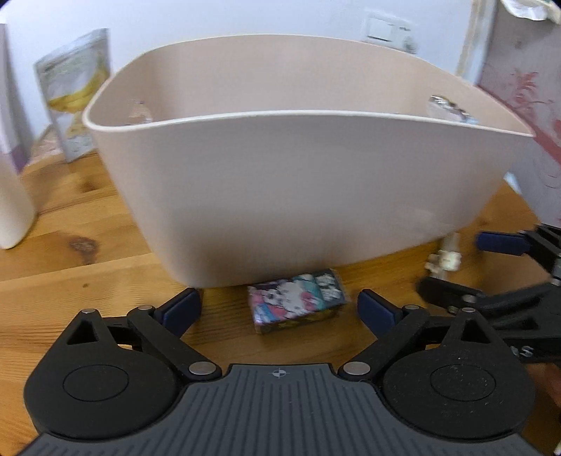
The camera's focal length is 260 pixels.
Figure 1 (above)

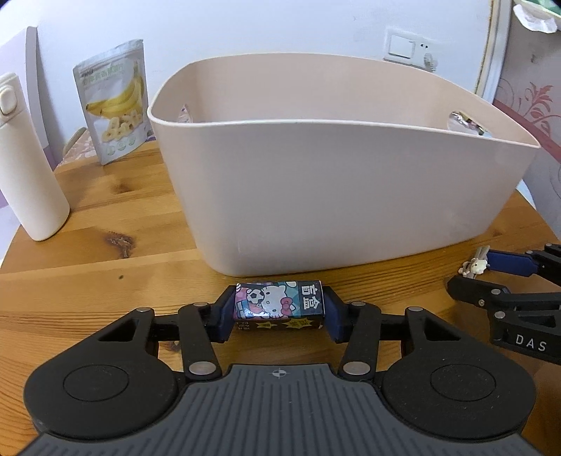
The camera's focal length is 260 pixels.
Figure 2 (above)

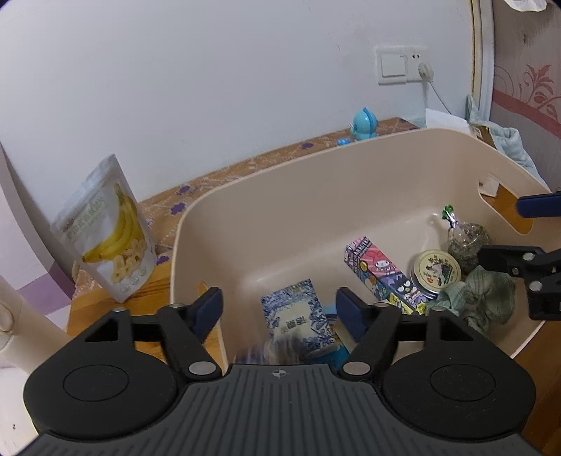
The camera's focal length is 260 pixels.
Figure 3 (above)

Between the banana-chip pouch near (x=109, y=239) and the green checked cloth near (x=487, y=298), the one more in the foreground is the green checked cloth.
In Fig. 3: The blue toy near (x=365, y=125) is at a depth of 16.6in.
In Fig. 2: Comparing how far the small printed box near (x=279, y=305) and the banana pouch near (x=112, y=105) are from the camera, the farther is the banana pouch.
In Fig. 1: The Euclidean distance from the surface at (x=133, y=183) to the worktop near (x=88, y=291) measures 4.9in.
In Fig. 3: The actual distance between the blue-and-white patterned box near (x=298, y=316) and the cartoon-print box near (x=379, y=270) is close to 3.6in.
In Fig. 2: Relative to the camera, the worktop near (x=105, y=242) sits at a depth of 7.9in.
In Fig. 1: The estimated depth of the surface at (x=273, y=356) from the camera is 5.4in.
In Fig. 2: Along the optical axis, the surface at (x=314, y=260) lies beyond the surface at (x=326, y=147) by 2.8in.
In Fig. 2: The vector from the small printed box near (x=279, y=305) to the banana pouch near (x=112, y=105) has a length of 12.7in.
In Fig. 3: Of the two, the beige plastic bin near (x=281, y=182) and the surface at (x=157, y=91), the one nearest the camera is the beige plastic bin near (x=281, y=182).
